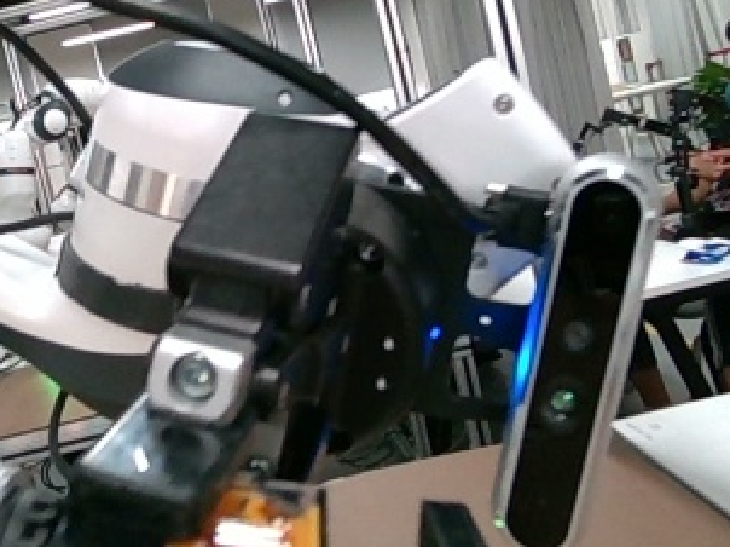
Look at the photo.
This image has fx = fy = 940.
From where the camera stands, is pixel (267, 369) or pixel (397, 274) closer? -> pixel (267, 369)
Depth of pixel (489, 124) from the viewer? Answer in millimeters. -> 254 millimeters
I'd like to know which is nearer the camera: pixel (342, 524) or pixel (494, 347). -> pixel (494, 347)
